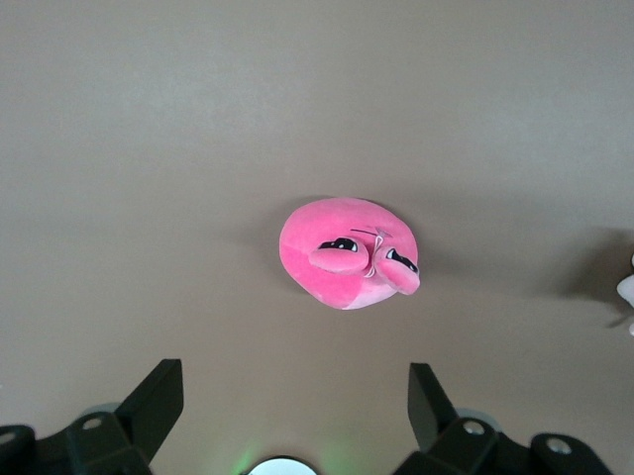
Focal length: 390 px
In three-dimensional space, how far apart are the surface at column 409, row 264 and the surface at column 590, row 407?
48.8 centimeters

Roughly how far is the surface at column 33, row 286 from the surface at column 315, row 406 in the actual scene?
51.6 centimeters

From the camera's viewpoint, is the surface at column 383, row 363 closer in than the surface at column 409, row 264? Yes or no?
No

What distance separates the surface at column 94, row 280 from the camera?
62.5 centimeters

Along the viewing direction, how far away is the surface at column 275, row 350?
64.1 centimeters

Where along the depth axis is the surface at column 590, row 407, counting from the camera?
64.1 centimeters

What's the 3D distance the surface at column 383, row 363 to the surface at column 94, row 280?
49.6 centimeters

